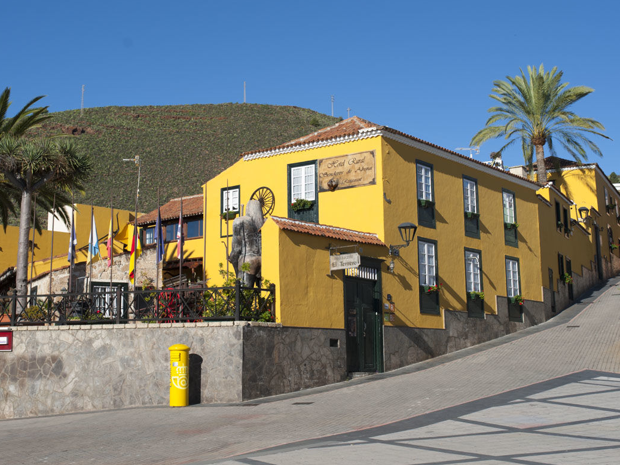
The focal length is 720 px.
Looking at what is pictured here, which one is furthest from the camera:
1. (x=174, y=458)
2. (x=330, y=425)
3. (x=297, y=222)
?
(x=297, y=222)

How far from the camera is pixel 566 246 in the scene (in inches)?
1348

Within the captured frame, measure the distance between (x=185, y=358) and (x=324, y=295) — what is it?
4.34m

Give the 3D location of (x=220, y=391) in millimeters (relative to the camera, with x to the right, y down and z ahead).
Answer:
(-2038, 3616, 16383)

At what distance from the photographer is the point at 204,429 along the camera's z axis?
42.3 feet

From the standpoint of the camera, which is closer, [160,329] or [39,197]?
[160,329]

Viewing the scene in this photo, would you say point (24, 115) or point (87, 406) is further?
point (24, 115)

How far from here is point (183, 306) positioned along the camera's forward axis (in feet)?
56.8

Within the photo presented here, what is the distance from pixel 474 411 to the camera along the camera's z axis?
13.5m

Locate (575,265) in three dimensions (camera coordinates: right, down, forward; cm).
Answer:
(1291, 158, 3562)

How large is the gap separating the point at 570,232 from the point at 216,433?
87.8 feet

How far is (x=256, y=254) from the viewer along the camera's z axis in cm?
1797

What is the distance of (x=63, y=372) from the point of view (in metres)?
17.8

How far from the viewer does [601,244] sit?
139ft

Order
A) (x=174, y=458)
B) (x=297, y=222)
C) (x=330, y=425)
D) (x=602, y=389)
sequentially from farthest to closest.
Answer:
(x=297, y=222)
(x=602, y=389)
(x=330, y=425)
(x=174, y=458)

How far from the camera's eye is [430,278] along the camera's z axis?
23.0 m

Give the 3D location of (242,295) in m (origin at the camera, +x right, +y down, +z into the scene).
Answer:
(-1.60, 1.49, 17.05)

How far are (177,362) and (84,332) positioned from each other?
3.11 metres

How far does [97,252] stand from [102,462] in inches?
786

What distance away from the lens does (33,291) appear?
30199 mm

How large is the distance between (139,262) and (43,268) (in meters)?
5.53

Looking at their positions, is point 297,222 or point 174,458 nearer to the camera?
point 174,458

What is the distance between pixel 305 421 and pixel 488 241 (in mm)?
14694
